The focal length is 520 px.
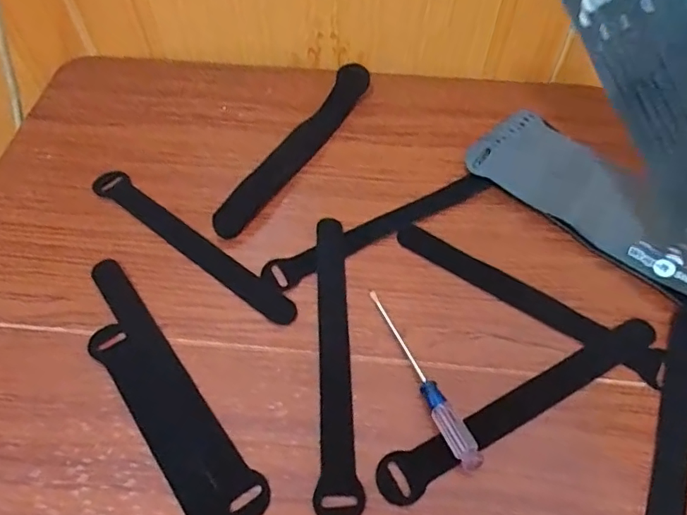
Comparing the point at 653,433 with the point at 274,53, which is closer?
the point at 653,433

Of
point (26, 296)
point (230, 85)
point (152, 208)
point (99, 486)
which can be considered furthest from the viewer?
point (230, 85)

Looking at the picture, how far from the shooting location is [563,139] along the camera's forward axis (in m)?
0.400

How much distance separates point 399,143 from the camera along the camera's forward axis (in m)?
0.433

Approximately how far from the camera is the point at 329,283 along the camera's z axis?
1.170 feet

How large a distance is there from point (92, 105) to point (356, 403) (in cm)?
34.2

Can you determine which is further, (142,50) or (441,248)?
(142,50)

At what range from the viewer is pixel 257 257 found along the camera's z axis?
0.369 meters

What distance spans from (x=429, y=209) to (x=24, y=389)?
0.296 metres

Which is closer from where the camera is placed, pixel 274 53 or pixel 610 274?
pixel 610 274

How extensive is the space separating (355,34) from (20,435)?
419 mm

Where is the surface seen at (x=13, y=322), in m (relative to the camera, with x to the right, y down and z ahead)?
(-0.219, 0.043, 0.344)

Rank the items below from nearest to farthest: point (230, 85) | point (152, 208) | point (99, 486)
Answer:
point (99, 486) < point (152, 208) < point (230, 85)

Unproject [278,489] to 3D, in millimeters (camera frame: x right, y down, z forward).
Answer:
(-36, 127, 283)

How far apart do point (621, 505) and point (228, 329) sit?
0.818ft

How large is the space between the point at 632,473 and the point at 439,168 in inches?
9.66

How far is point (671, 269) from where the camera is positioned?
0.349 m

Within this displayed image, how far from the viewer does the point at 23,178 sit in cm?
40.3

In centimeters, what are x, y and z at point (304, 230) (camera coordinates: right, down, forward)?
(-2.9, -2.0, 38.0)

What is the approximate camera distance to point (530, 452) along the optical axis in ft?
0.965

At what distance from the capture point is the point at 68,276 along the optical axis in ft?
1.170

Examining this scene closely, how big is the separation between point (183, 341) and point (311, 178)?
159 millimetres

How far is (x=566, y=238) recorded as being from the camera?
0.378m
